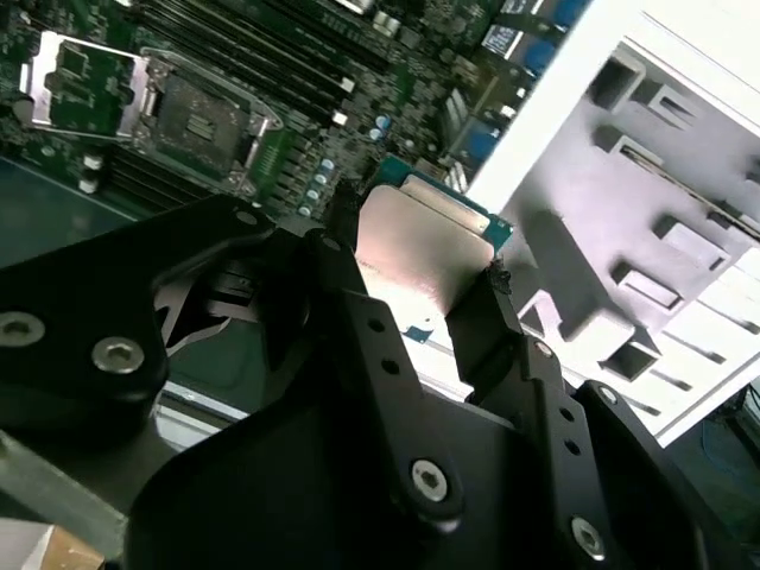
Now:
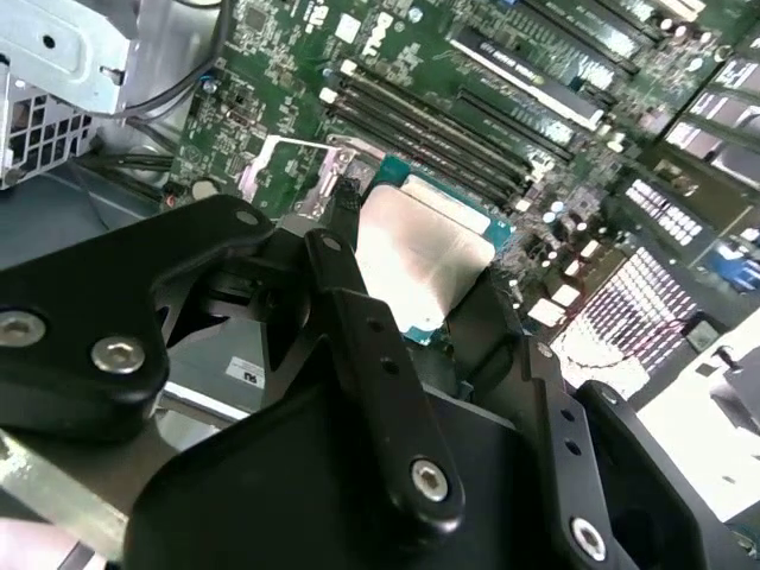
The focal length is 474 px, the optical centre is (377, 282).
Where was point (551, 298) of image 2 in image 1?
hidden
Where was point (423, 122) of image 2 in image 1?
[234, 33]
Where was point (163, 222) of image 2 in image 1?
on the gripper
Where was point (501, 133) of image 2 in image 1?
[316, 43]
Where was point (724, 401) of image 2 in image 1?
hidden
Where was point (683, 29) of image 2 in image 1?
out of view
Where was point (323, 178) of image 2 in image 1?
[139, 94]
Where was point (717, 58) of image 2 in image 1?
out of view
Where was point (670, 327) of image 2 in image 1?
hidden
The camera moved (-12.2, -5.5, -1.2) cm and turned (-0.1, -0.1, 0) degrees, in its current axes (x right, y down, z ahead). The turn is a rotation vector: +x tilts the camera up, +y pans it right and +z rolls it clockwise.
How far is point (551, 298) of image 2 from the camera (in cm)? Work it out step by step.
Match in image 1: hidden, so can't triangulate
Estimated depth ≈ 34.5 cm
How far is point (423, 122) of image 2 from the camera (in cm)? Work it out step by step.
Match in image 1: (234, 33)
Lens distortion: small
Without the rotation = (234, 33) rotated by (0.1, 0.1, 0) degrees = (235, 32)
Shift in x = 235 - 423 = -188 px
Pixels from centre = 235 - 377 = -142 px
Depth = (focal length * move right - pixels from centre * move ahead) / shift = (474 * (-12.2) - (-142) * (-1.2)) / (-188) = (-5782.8 - 170.4) / (-188) = -5953.2 / (-188) = 31.7 cm
